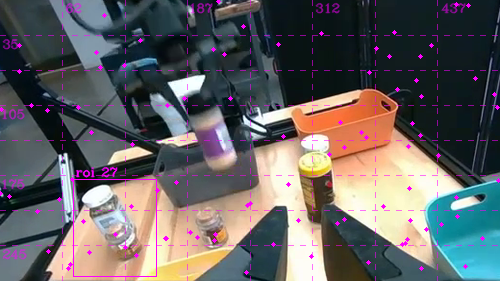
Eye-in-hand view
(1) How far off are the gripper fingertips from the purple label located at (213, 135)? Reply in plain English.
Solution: 0.339 m in a straight line.
